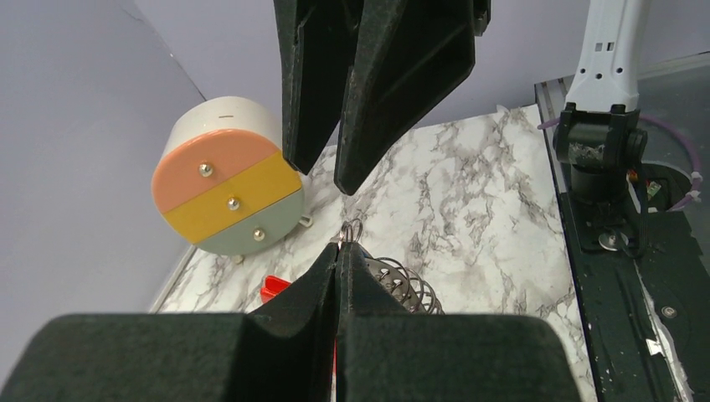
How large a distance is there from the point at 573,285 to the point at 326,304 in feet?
1.476

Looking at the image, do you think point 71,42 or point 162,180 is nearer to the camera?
point 162,180

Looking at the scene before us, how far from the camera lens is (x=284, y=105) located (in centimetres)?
15.0

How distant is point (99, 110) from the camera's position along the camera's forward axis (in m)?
0.675

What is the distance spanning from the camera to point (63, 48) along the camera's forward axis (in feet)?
2.071

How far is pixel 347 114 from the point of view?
13.2 centimetres

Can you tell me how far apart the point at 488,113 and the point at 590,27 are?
0.402 metres

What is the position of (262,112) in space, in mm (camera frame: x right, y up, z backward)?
(-172, 167, -650)

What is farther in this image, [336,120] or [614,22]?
[614,22]

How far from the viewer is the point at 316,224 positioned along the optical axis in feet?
2.276

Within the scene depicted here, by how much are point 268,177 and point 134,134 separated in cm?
35.5

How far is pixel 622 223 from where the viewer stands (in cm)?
45.1

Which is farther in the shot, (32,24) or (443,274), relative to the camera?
(32,24)

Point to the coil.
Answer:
(406, 289)

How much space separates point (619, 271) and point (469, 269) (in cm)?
17.2

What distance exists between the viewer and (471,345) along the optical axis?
3.2 cm

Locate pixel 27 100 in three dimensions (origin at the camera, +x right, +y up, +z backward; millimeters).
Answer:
(-531, 168, -577)

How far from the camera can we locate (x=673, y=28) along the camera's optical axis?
592 millimetres
